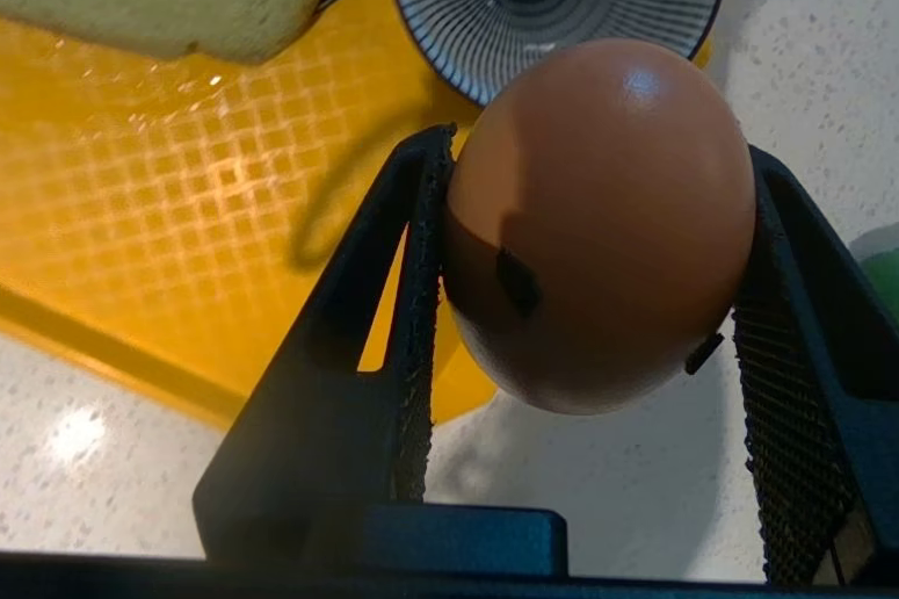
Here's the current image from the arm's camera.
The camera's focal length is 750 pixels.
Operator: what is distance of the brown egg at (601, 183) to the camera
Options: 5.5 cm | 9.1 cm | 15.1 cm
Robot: 9.1 cm
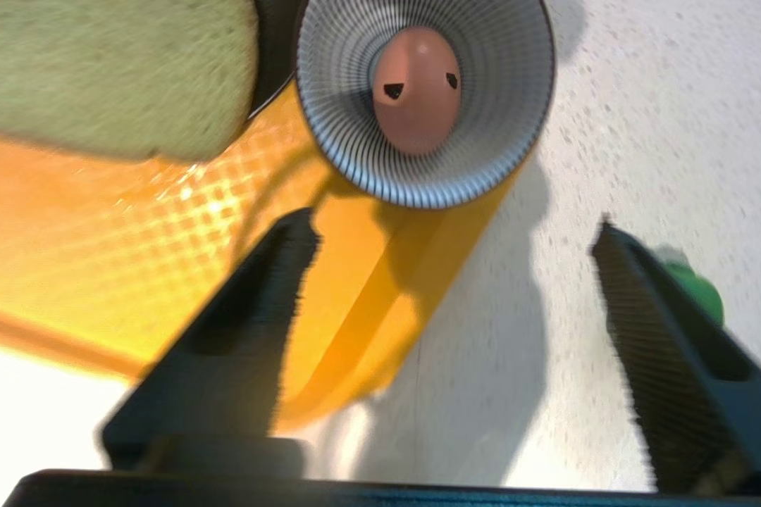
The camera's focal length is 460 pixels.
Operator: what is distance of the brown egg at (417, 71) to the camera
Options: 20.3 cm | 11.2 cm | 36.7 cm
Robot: 20.3 cm
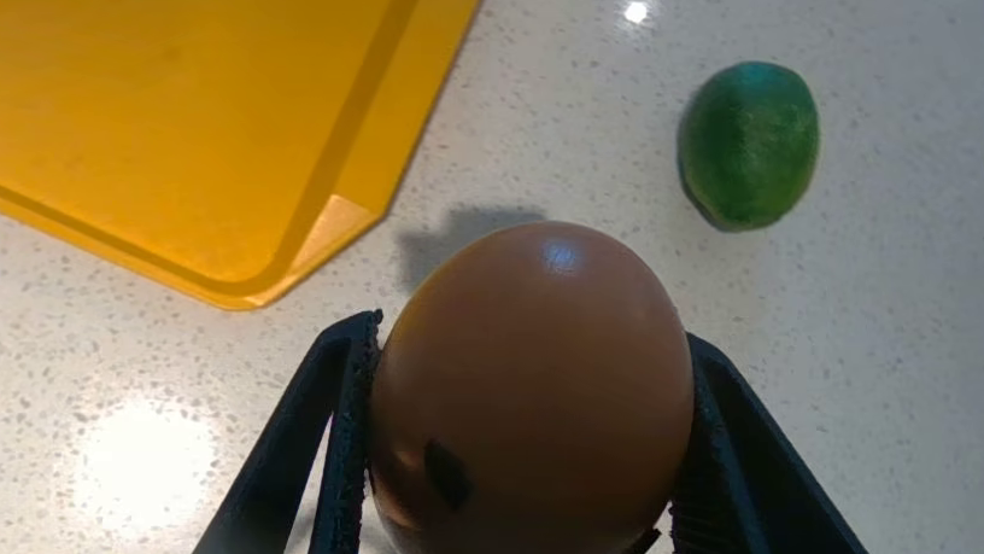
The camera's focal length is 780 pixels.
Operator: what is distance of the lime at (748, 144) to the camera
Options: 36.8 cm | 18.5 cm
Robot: 36.8 cm
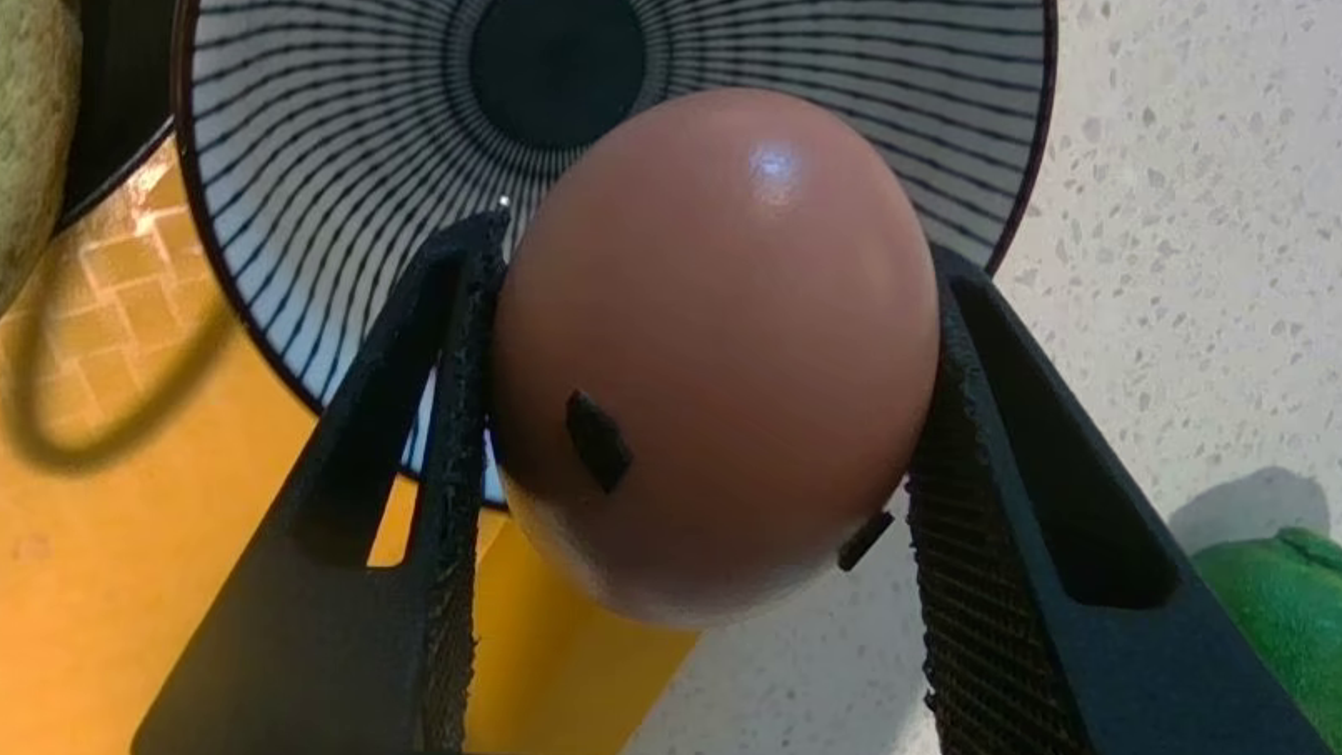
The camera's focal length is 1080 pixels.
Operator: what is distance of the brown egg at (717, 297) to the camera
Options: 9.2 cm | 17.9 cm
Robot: 9.2 cm
